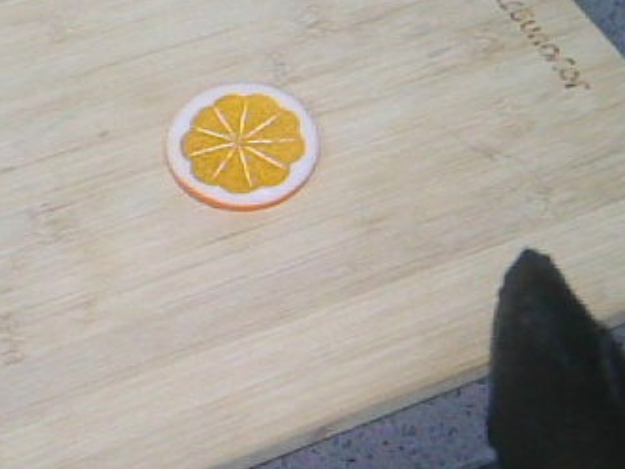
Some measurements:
Hey, how wide's the thin orange slice @ (239, 139)? Say it as you would aloud.

six centimetres

Where along the depth axis is the thin orange slice @ (239, 139), counting from the camera? Say it as you would aloud.

thirty-five centimetres

